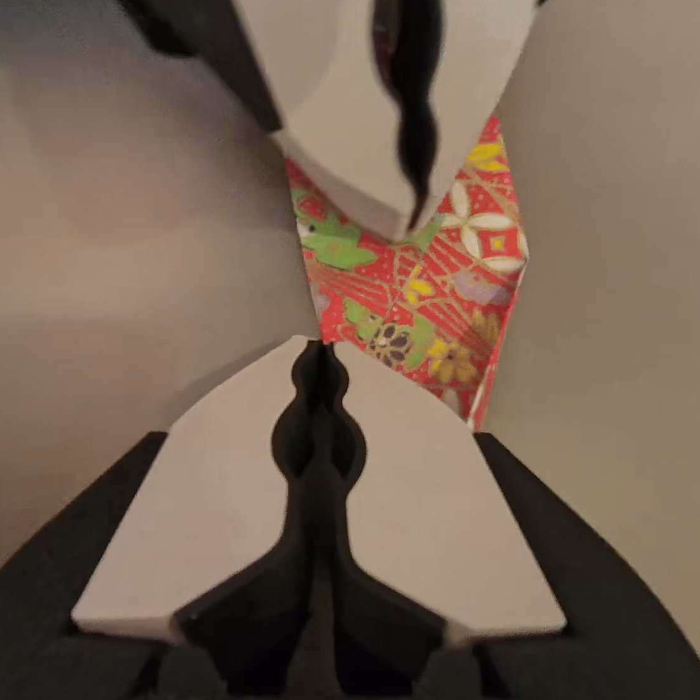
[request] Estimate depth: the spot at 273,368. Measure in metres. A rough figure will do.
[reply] About 0.11 m.
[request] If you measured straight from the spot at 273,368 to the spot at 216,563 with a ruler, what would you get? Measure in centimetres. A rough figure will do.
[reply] Somewhere around 5 cm.
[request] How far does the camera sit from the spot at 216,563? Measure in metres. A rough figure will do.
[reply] Somewhere near 0.07 m.
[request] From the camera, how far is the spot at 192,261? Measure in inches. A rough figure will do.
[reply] Its depth is about 6 in.
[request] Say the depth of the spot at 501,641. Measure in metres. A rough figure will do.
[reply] It's 0.06 m away.
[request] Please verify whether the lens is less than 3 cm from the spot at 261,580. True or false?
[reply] false
